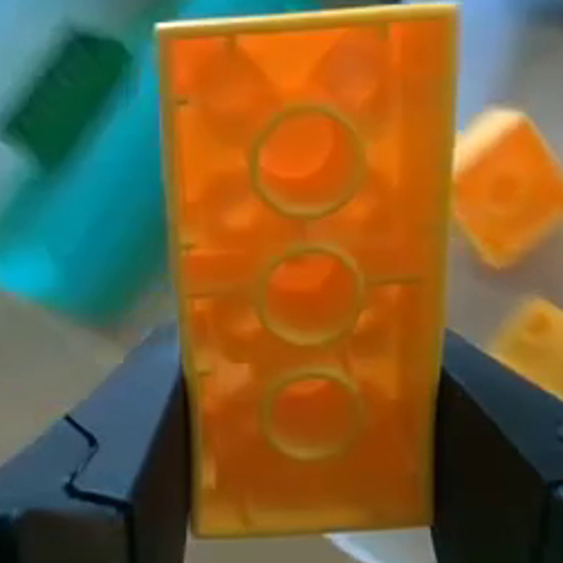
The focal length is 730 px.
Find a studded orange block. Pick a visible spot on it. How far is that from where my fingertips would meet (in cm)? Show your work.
Where the fingertips would meet: at (298, 355), depth ≈ 10.9 cm
Studded orange block: at (306, 95), depth ≈ 7.7 cm
Forward = object depth − fingertip depth = 7.7 − 10.9 = -3.2 cm
Right of the fingertips ≈ -0.2 cm
Down from the fingertips ≈ -3.3 cm
Distance = √(forward² + right² + down²) = √((-3.2)² + (-0.2)² + (-3.3)²) = 4.6 cm
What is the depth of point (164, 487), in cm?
7.9
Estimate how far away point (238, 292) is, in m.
0.082
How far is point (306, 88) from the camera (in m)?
0.077
